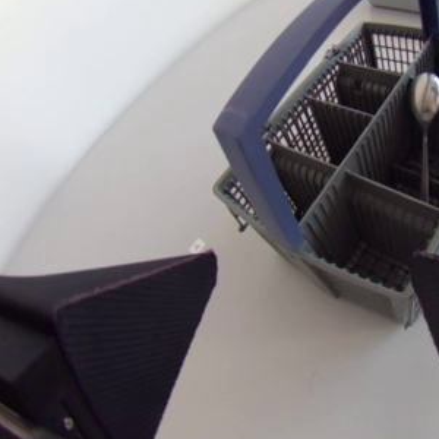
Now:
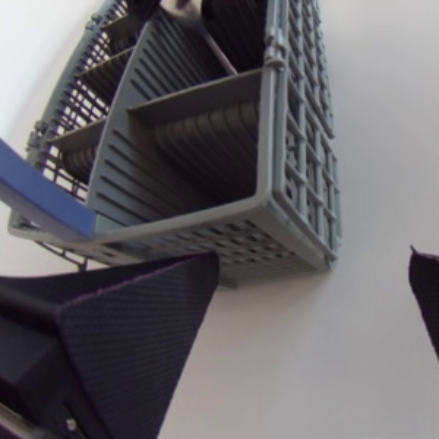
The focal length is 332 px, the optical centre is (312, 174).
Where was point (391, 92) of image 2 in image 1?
out of view
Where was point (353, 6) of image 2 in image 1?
out of view
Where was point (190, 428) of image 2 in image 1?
[334, 361]
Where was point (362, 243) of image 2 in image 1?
out of view
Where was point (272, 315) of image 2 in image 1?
hidden
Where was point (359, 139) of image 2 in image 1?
out of view
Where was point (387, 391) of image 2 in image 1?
out of view
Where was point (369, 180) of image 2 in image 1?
out of view
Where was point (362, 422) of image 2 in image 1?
out of view
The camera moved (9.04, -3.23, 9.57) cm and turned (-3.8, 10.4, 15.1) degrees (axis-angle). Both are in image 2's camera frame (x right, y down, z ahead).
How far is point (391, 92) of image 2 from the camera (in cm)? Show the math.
Same point in image 1: out of view, so can't triangulate
Estimated depth ≈ 23.4 cm
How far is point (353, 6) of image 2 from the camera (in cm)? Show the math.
Same point in image 1: out of view, so can't triangulate
Estimated depth ≈ 29.0 cm
